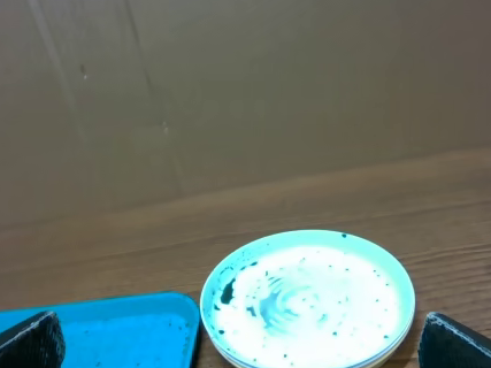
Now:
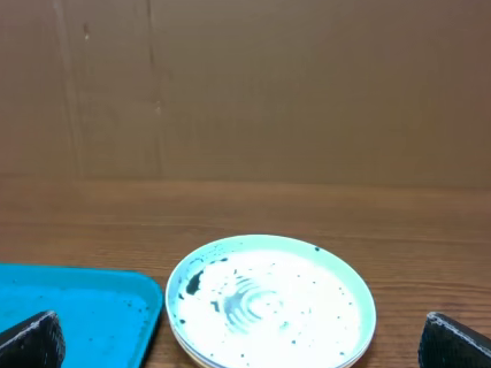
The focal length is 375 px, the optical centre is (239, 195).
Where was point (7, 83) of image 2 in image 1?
[22, 136]
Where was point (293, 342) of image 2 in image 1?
[334, 333]
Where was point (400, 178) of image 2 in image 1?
[420, 147]
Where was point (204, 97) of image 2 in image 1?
[206, 108]
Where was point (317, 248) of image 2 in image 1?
[345, 235]
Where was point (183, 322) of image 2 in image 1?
[222, 332]
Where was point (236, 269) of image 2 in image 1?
[267, 271]
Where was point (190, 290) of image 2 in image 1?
[224, 300]
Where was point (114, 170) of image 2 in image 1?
[136, 197]
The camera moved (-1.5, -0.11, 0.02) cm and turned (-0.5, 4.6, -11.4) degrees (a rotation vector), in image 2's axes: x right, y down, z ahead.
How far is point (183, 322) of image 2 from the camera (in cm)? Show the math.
In image 1: (222, 332)
Lens distortion: small
Without the rotation = (222, 332) rotated by (0.5, -4.6, 11.4) degrees = (165, 321)
Shift in x = 165 − 183 = -18 px
Pixels from centre = 165 − 239 = -74 px
Depth = (focal length × move right − pixels from centre × move ahead) ÷ shift = (375 × (-1.5) − (-74) × 0.02) ÷ (-18) = (-562.5 − (-1.48)) ÷ (-18) = -561.02 ÷ (-18) = 31.2 cm
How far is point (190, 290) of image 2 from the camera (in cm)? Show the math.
In image 1: (224, 300)
Lens distortion: small
Without the rotation = (224, 300) rotated by (0.5, -4.6, 11.4) degrees = (174, 289)
Shift in x = 174 − 190 = -16 px
Pixels from centre = 174 − 239 = -65 px
Depth = (focal length × move right − pixels from centre × move ahead) ÷ shift = (375 × (-1.5) − (-65) × 0.02) ÷ (-16) = (-562.5 − (-1.3)) ÷ (-16) = -561.2 ÷ (-16) = 35.1 cm
